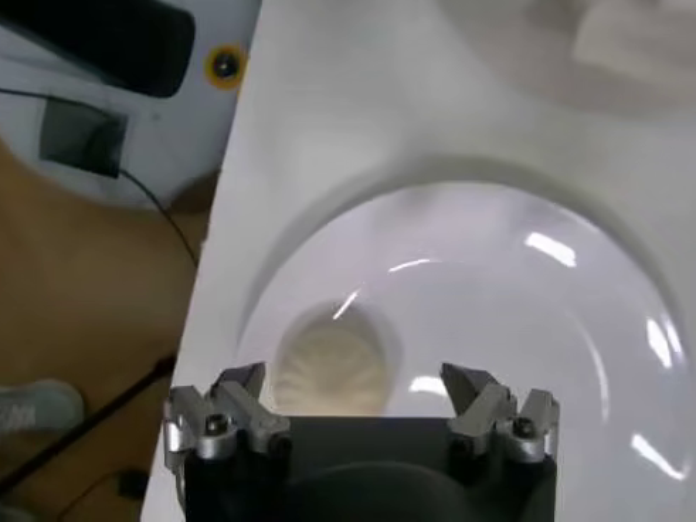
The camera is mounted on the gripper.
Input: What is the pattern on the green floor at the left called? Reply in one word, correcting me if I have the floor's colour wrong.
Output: Brown
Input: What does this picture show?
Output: A black and metal gripper is held over a shiny white plate with a round, pale item on it, on a white table beside a brown floor.
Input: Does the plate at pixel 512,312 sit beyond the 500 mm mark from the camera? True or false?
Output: False.
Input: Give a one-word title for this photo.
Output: Gripper
